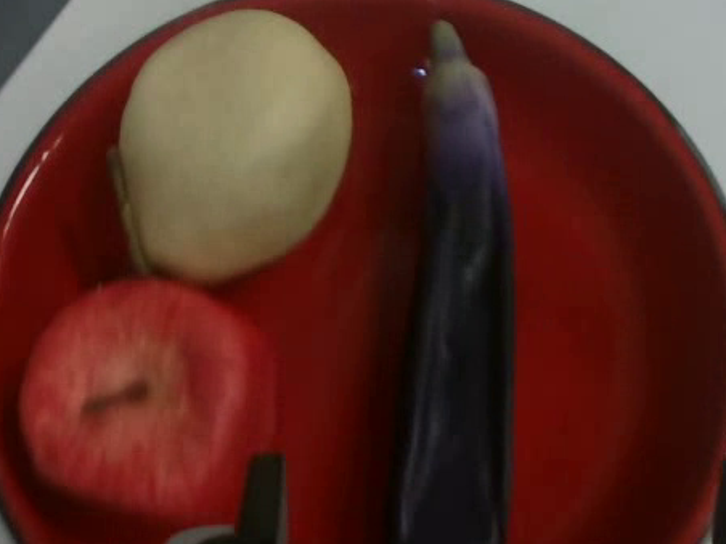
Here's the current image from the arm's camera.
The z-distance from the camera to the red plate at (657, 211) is 32.5 cm.
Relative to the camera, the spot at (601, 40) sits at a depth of 37.1 cm.
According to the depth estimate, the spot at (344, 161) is 32.6 cm from the camera.
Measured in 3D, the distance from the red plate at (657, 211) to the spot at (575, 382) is 6.3 cm.
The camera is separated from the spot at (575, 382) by 32.0 cm.
